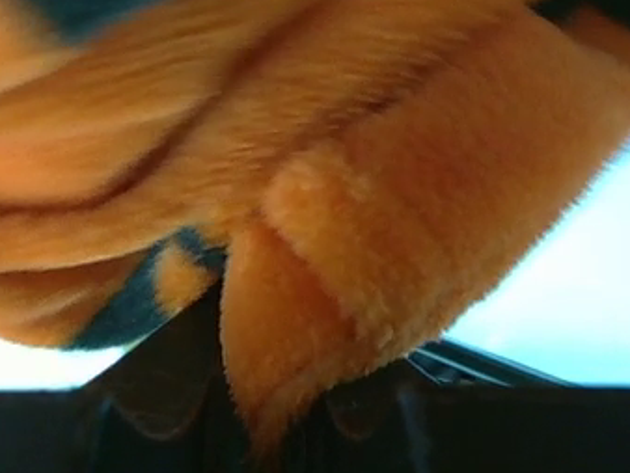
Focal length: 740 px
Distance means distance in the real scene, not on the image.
A straight line from the spot at pixel column 310, row 300 to the spot at pixel column 608, row 222 would be 15 cm long.
Measured in 3D, the distance from the spot at pixel column 509, row 84 to the spot at pixel column 267, row 256 is 3 cm.
Measured from the camera, the farther of the spot at pixel column 608, row 222 and the spot at pixel column 178, row 403 is the spot at pixel column 608, row 222.
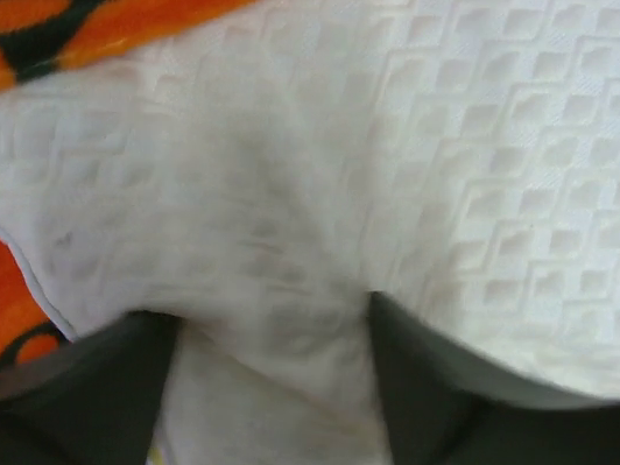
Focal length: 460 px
A straight line from the spot at pixel column 248, row 346 to the spot at pixel column 145, row 14 would be 10 cm long.
Measured in 3D, the distance from the spot at pixel column 307, row 414 to the spot at pixel column 154, row 53 is 11 cm.
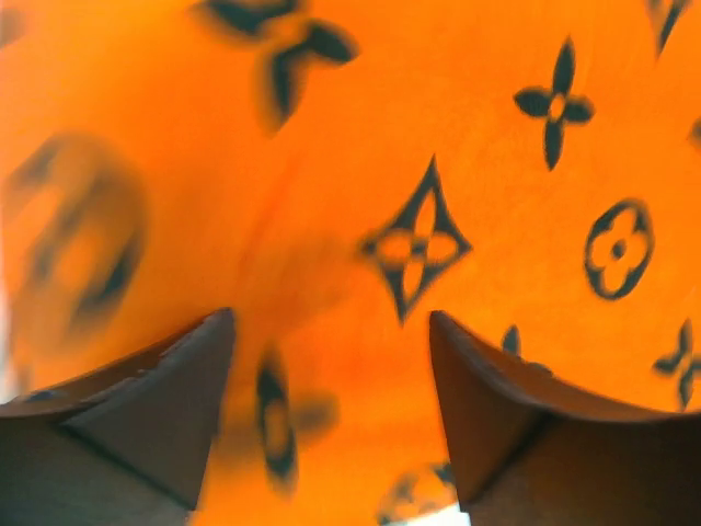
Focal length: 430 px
A straight line from the spot at pixel column 272, row 294 to the spot at pixel column 200, row 336 would be 4 cm long.
Measured in 3D, the distance from the spot at pixel column 478, row 416 to the spot at pixel column 333, row 186 is 9 cm.
